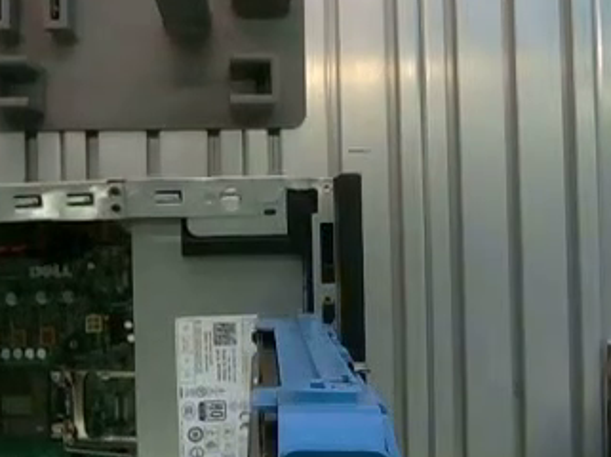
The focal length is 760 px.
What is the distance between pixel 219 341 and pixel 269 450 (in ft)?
0.681

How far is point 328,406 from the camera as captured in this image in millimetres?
138

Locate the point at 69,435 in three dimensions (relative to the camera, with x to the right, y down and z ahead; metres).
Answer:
(-0.148, 0.129, 0.466)

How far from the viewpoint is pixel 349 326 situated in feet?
1.081

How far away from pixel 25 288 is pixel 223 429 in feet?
0.644

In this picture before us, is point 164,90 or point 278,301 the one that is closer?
point 278,301

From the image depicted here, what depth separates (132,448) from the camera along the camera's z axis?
17.97 inches

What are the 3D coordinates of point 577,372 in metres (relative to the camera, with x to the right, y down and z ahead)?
(0.182, 0.096, 0.514)

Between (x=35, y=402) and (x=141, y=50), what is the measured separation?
9.21 inches

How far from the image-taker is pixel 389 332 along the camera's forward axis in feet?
1.650

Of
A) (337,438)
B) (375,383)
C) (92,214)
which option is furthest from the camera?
(375,383)

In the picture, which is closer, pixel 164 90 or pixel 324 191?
pixel 324 191

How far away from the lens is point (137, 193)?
12.61 inches

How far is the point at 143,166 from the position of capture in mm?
489

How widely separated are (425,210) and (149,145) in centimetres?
18.7

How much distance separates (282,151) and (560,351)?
0.229 metres

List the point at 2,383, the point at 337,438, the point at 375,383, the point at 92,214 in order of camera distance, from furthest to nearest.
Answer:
the point at 375,383 → the point at 2,383 → the point at 92,214 → the point at 337,438

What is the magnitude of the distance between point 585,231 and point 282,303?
26.7 cm

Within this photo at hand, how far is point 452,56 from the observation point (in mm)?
510

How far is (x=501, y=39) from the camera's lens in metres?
0.511

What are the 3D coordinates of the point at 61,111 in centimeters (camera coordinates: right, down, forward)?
(-15.7, -7.5, 47.8)

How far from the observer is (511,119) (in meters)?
0.513
